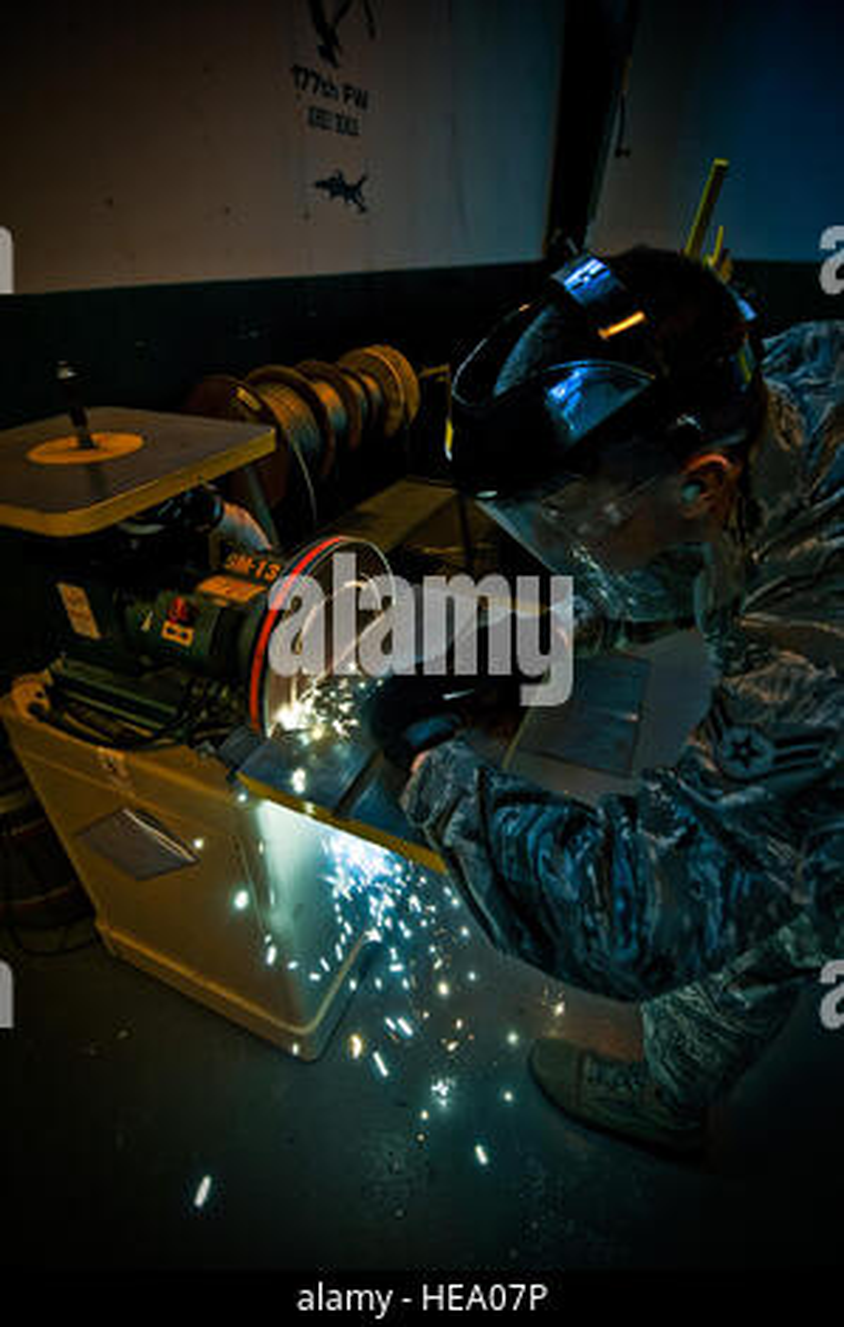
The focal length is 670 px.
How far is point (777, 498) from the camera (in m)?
0.662
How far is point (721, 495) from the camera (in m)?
0.671
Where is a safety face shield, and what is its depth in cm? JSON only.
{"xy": [588, 433], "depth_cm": 62.0}
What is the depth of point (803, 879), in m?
0.601
